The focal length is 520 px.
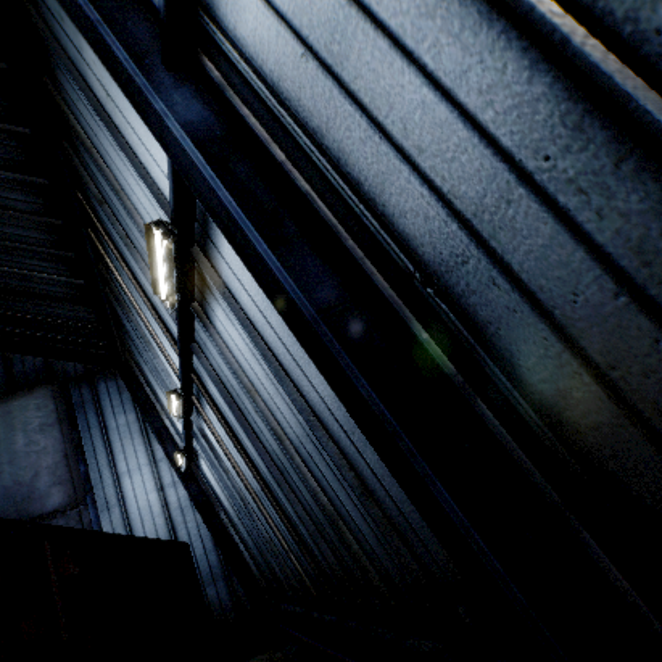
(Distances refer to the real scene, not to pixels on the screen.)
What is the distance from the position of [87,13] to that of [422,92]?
2880 millimetres

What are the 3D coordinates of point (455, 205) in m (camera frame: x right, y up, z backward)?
(0.60, 0.61, -2.50)

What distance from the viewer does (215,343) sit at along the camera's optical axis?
7106mm

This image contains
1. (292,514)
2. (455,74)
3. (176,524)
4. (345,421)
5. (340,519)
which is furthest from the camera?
(176,524)

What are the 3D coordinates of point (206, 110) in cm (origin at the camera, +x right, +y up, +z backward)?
(-92, 162, -370)

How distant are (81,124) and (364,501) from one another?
715 centimetres

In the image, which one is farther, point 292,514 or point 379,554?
point 292,514

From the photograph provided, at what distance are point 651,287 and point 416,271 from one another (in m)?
1.27

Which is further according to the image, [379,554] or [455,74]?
[379,554]

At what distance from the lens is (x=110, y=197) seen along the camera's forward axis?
343 inches

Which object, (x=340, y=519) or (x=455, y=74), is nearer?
(x=455, y=74)

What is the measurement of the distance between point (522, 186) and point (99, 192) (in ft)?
29.5

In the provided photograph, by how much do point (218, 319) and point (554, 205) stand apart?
5313mm

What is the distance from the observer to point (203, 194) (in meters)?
3.43

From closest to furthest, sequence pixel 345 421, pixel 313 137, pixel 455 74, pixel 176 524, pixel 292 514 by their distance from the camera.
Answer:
pixel 455 74
pixel 313 137
pixel 345 421
pixel 292 514
pixel 176 524

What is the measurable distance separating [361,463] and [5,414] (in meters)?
16.6

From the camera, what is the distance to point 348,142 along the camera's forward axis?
2912 mm

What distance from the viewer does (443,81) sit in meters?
2.21

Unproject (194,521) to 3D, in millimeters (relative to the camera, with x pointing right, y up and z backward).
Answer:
(-4709, -6471, -17675)

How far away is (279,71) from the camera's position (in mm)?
3117

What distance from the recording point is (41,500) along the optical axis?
1635cm

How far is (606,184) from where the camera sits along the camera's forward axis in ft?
6.16

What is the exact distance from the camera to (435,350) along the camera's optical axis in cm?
315
